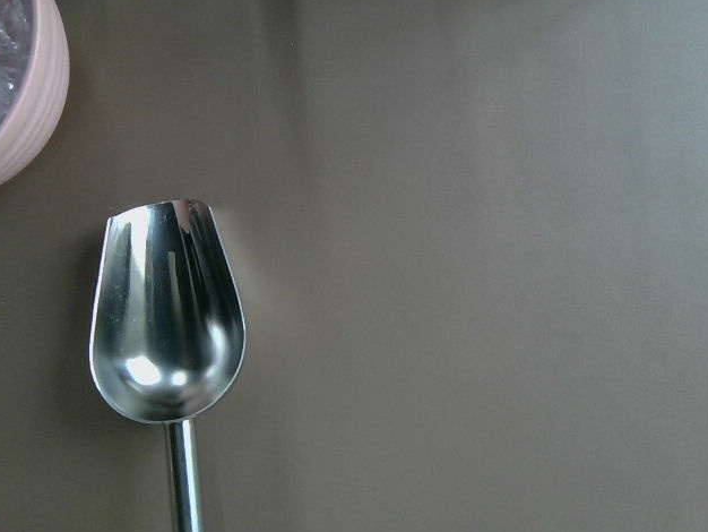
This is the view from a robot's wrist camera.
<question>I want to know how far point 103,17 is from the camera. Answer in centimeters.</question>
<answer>37.1 cm</answer>
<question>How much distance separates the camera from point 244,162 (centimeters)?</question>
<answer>36.7 cm</answer>
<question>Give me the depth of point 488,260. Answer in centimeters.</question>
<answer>36.4 cm</answer>
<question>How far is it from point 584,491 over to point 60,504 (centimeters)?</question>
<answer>35.8 cm</answer>
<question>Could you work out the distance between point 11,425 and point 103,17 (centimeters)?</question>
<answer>29.3 cm</answer>
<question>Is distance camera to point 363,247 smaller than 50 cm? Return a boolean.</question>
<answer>True</answer>
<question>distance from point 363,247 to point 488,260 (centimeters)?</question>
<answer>8.7 cm</answer>
